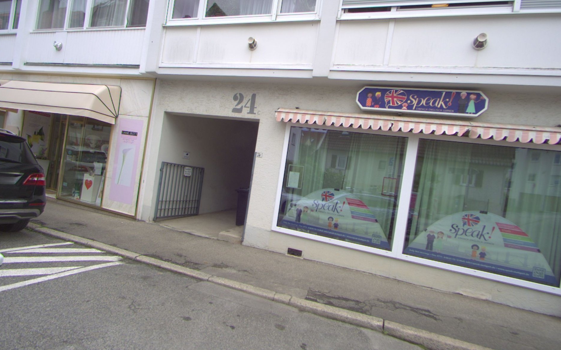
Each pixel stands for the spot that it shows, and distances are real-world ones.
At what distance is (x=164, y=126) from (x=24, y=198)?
3.13 metres

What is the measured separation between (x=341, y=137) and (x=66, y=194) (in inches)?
326

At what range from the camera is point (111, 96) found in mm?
7225

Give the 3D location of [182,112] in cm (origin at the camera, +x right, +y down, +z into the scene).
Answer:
(-229, -140, 688)

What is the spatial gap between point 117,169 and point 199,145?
2.20m

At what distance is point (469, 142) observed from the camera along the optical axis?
4.90 metres

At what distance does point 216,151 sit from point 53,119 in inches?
208

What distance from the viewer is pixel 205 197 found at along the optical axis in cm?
918

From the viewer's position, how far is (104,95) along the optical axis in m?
7.03

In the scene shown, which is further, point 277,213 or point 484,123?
point 277,213

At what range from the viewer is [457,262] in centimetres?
490

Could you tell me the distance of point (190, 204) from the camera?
843 centimetres

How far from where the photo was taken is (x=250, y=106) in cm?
629

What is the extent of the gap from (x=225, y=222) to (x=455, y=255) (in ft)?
18.7

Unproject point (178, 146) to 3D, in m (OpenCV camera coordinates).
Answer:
(-2.67, -0.72, 7.72)

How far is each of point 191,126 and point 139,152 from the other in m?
1.57

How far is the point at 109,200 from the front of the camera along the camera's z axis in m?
7.39

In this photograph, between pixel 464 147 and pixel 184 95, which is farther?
pixel 184 95

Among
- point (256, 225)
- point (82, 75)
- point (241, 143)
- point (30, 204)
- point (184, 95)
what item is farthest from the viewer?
point (241, 143)

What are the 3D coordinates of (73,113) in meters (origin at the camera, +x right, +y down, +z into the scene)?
(-4.76, -1.37, 6.78)

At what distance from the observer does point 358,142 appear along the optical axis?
5637mm

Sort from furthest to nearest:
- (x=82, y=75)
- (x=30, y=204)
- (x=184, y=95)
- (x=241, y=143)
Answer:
(x=241, y=143)
(x=82, y=75)
(x=184, y=95)
(x=30, y=204)

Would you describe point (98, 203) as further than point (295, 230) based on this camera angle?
Yes
